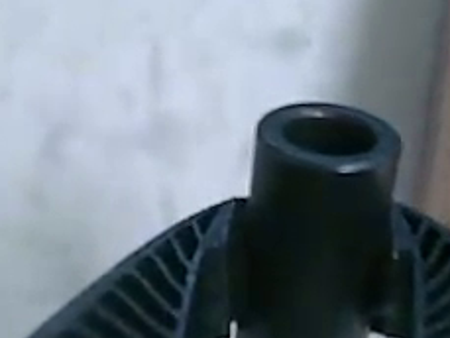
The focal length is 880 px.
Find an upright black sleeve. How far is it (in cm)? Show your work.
Location: (321, 244)
Opposite edges: (230, 244), (393, 254)
Apparent span = √((393 - 230)² + (254 - 244)²) = 163 px
True span ≈ 2.3 cm
Depth = focal length × true span / apparent span = 880 × 2.3 / 163 = 12.4 cm
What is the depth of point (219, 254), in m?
0.120
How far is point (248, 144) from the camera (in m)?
0.236
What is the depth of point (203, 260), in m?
0.116
